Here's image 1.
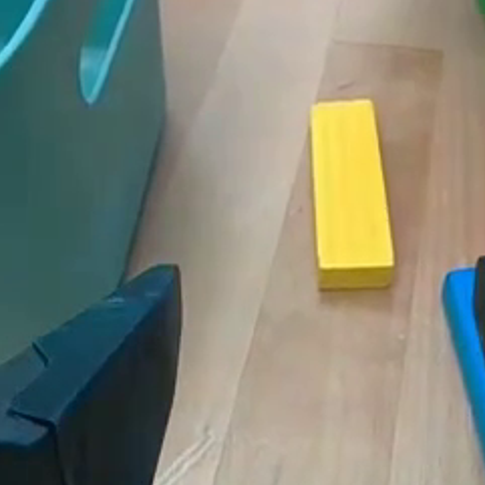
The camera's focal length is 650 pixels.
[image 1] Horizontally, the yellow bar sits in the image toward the right.
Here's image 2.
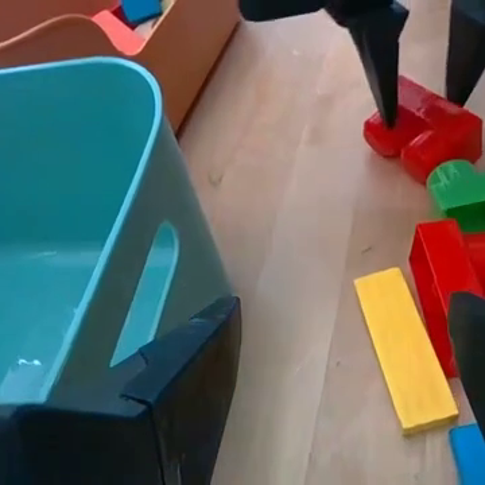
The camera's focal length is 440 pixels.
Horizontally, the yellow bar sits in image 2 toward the right.
